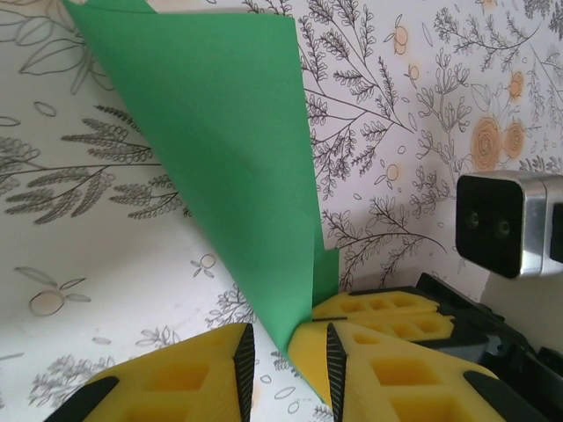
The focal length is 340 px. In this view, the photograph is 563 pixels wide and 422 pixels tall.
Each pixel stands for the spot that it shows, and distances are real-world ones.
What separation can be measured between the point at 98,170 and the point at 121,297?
4.3 centimetres

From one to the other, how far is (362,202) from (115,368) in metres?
0.134

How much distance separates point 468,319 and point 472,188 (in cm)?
6.0

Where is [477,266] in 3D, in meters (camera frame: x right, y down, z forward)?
(0.140, 0.040, 0.248)

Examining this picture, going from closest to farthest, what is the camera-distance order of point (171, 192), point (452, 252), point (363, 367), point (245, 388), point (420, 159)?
point (363, 367) < point (245, 388) < point (171, 192) < point (420, 159) < point (452, 252)

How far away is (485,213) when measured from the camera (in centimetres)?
15.0

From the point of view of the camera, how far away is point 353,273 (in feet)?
0.580

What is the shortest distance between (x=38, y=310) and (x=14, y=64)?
71mm

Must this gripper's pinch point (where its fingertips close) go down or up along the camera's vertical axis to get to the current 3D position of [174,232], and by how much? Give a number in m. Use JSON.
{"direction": "up", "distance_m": 0.027}

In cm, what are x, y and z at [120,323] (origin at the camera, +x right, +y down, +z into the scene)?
(-5.6, 3.9, 11.7)

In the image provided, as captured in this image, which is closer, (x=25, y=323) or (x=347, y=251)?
(x=25, y=323)

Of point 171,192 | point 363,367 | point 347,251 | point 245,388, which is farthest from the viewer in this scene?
point 347,251

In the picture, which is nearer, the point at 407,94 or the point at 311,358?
the point at 311,358

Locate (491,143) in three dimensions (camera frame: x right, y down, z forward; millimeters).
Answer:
(144, -47, 237)

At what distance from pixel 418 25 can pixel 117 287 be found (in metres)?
0.190

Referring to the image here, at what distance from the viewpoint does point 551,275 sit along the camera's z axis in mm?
129

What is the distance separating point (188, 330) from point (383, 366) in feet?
0.278

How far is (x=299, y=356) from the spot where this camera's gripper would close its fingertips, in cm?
4.5

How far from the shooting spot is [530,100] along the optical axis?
260mm

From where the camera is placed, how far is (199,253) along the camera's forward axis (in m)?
0.129

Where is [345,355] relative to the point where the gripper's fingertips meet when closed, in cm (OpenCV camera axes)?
(1.1, -0.4, -2.1)

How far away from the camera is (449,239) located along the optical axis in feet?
0.729

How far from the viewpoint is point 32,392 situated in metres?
0.105

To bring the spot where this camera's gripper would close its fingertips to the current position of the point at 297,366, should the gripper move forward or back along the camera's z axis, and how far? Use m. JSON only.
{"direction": "forward", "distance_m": 0.040}

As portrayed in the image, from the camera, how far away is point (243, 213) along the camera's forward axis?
0.418 ft

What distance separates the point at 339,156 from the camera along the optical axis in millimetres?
162

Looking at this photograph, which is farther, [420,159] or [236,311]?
[420,159]
